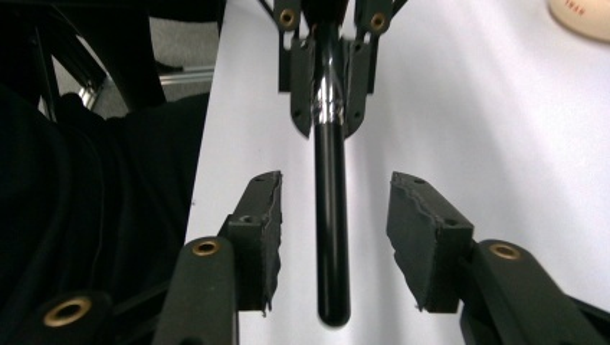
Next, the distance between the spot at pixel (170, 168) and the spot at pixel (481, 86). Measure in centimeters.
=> 29.8 centimeters
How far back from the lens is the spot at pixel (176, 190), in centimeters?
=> 32.0 centimeters
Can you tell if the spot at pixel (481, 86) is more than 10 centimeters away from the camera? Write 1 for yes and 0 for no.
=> 1
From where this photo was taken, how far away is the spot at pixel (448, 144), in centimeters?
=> 21.5 centimeters
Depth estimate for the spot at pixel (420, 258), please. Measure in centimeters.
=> 7.7 centimeters
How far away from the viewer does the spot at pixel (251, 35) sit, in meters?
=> 0.297 meters
